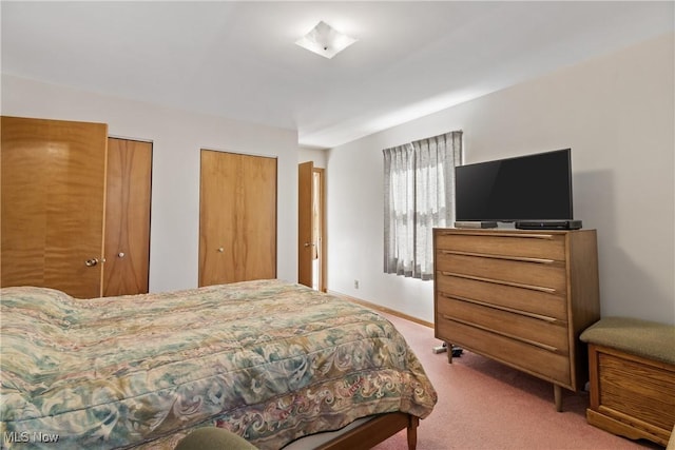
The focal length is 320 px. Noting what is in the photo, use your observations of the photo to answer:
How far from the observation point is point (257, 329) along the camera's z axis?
1386 mm

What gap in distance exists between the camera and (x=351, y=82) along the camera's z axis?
278 centimetres

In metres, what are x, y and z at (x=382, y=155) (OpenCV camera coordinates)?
(0.62, -0.97, 4.39)

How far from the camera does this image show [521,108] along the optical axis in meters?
2.86

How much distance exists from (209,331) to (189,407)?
36 centimetres

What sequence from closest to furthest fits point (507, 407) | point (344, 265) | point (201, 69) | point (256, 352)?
point (256, 352)
point (507, 407)
point (201, 69)
point (344, 265)

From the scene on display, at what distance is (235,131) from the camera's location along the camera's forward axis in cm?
375

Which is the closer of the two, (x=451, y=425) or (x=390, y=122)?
(x=451, y=425)

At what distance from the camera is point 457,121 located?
3.39m

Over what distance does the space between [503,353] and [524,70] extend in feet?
7.41

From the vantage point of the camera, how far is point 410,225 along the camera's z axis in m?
3.85

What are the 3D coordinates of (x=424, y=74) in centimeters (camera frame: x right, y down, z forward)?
(72, -126, 263)

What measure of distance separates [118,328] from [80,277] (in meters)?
1.52

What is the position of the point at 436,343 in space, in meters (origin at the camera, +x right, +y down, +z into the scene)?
(1.02, 1.23, 3.28)

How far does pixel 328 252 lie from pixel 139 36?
13.2 ft

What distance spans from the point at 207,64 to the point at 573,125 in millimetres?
2935

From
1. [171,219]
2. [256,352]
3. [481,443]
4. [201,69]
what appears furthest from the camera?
[171,219]

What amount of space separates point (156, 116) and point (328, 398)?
128 inches

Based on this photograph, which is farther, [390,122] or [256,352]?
[390,122]

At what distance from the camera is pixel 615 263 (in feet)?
7.55

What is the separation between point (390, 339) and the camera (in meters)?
1.59

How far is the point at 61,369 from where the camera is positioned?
1.04m

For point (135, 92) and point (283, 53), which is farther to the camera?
point (135, 92)
